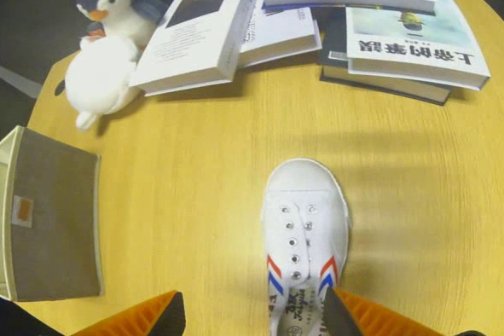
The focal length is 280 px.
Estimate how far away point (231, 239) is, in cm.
34.0
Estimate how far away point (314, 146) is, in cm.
33.6
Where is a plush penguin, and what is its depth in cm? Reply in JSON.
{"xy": [109, 42], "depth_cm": 36.0}
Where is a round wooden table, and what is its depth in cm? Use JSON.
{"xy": [452, 209], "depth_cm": 26.8}
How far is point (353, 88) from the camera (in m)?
0.336
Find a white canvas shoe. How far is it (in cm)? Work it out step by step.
Position in the image: (306, 246)
Opposite edges: (267, 267), (345, 262)
Span in the image = √((345 - 267)² + (267 - 262)²) = 78 px
Physical span ≈ 7.6 cm
Distance = focal length × physical span / span in the image = 280 × 7.6 / 78 = 27.3 cm
